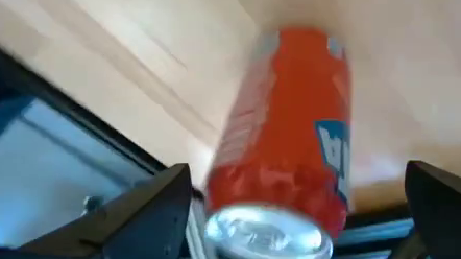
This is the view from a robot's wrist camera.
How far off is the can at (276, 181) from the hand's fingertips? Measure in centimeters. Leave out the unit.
0.9
